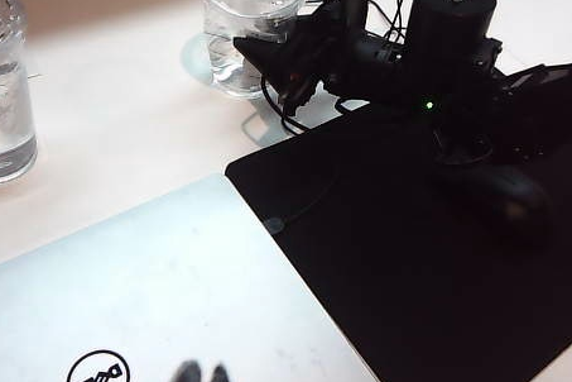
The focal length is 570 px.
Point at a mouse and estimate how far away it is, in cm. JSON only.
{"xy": [509, 201], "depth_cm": 50.9}
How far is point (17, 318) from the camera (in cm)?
40.2
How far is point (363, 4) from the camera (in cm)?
51.3
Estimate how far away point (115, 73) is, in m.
0.60
